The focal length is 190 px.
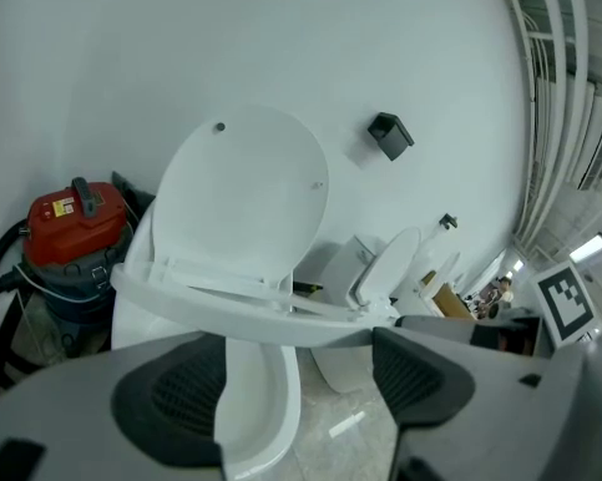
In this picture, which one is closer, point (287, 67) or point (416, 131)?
point (287, 67)

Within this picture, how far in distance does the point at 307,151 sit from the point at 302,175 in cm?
5.4

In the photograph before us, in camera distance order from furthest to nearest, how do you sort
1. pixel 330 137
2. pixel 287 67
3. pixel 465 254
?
1. pixel 465 254
2. pixel 330 137
3. pixel 287 67

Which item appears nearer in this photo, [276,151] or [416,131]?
[276,151]

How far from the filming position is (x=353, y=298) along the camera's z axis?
33.51 inches

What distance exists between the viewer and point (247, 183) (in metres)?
0.381

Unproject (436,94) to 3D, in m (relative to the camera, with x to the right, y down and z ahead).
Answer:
(0.659, -0.708, 0.659)

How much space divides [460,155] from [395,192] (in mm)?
590

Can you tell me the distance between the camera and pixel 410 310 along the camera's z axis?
56.06 inches

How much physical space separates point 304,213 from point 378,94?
0.619 metres

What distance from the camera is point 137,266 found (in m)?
0.304

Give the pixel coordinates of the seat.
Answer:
(263, 303)

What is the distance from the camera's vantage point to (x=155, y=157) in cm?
51.5

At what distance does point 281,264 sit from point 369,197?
0.676 meters

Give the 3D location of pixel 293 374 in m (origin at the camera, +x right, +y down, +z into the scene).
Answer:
(-0.016, 0.294, 0.363)

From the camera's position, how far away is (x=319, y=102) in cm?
58.5

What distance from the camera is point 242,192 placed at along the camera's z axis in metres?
0.385

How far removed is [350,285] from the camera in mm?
841
